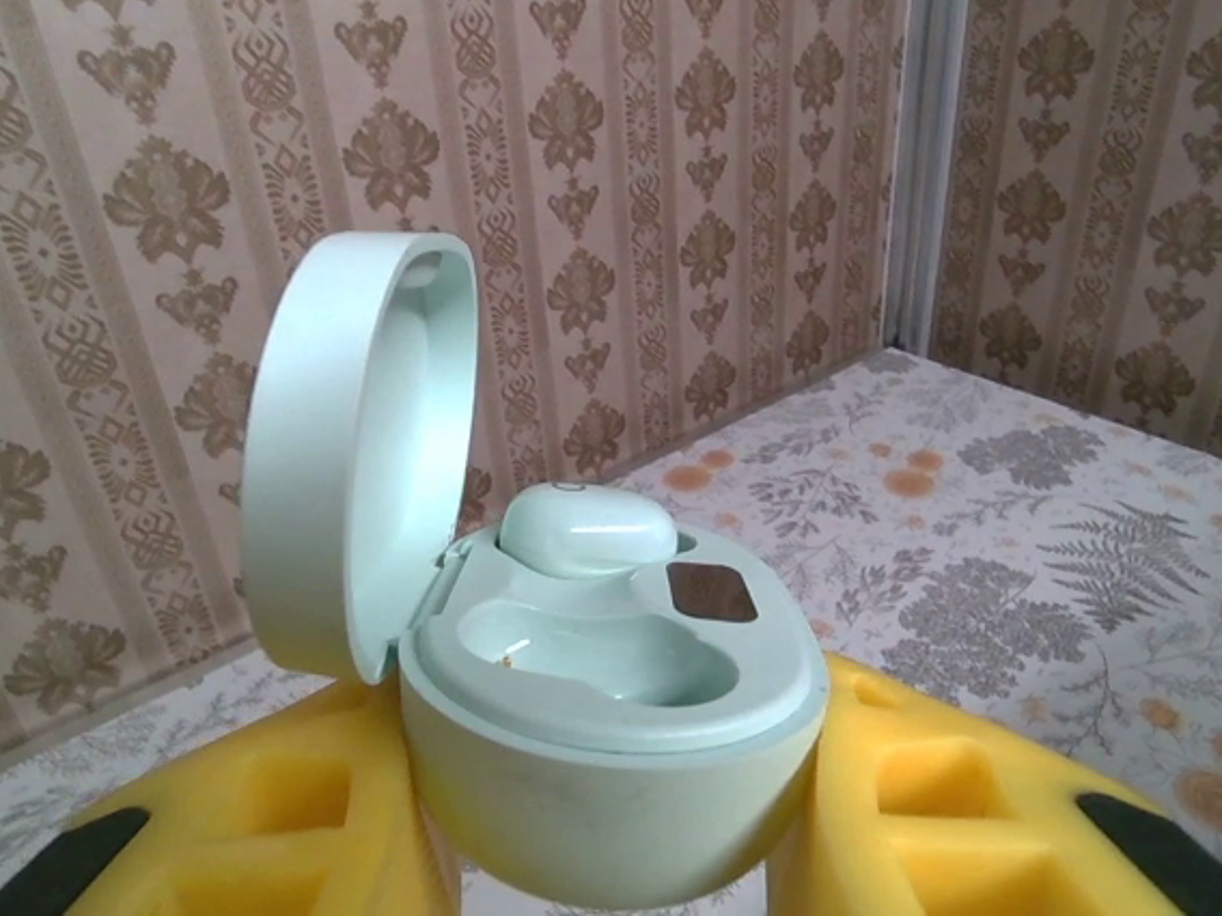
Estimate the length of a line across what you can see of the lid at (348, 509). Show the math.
Actual size ≈ 3.6 cm
Edges: (326, 674), (385, 234)
Size in the image = √((385 - 326)² + (674 - 234)²) = 444 px
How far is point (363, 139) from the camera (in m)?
0.54
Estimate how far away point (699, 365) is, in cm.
80.3
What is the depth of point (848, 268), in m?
0.89
